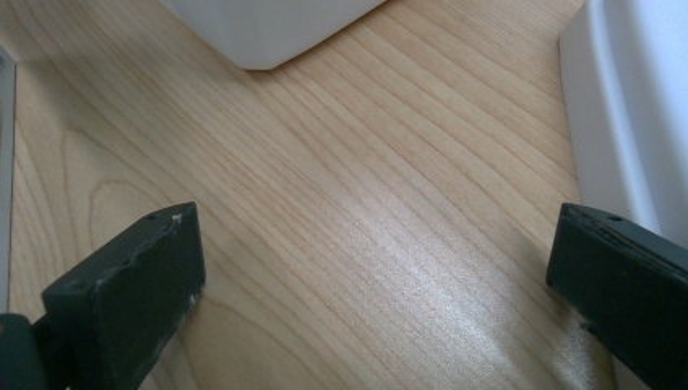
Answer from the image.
**Question:** Distance, the surface at column 484, row 262 to the surface at column 322, row 164? [centimetres]
**Answer:** 5.6 cm

**Question:** Depth reading at the surface at column 484, row 262? [centimetres]
**Answer:** 9.9 cm

**Question:** Do you think the surface at column 521, row 368 or the surface at column 322, row 164 is closer to the camera?
**Answer:** The surface at column 521, row 368

**Question:** Less than 30 cm between the lens and the surface at column 77, row 96?
**Answer:** Yes

**Question:** How far off is the surface at column 484, row 278 from whoever took this picture? [centimetres]
**Answer:** 9.7 cm

**Question:** How far into the scene is the surface at column 357, row 355, counting from the camera? [centimetres]
**Answer:** 8.9 cm

**Question:** Camera distance of the surface at column 357, row 311? [centimetres]
**Answer:** 9.4 cm

